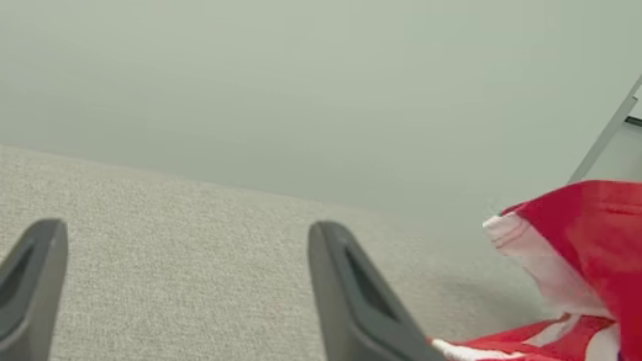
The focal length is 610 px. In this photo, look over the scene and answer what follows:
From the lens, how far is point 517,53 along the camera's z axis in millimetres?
849

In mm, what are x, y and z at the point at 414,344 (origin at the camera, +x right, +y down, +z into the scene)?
(12, 21, 82)

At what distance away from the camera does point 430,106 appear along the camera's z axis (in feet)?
2.78

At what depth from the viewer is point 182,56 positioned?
0.69 m

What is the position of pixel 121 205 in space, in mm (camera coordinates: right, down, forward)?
(-120, 15, 354)

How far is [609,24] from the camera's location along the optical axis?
87.6 centimetres

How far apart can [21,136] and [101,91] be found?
11.1 centimetres

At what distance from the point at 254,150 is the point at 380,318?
708mm

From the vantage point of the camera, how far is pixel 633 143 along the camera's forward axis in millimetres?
3350

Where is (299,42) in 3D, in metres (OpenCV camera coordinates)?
(-0.027, -0.162, 0.732)

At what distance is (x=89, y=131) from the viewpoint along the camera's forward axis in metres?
0.69

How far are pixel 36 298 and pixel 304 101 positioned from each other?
27.91 inches

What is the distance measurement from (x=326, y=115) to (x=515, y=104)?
0.26 m

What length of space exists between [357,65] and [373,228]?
34.6 cm

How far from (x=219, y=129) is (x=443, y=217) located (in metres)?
0.38

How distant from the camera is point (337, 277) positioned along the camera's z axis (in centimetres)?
9.2

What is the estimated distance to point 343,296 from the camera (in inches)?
3.48

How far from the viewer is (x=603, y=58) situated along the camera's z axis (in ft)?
2.96
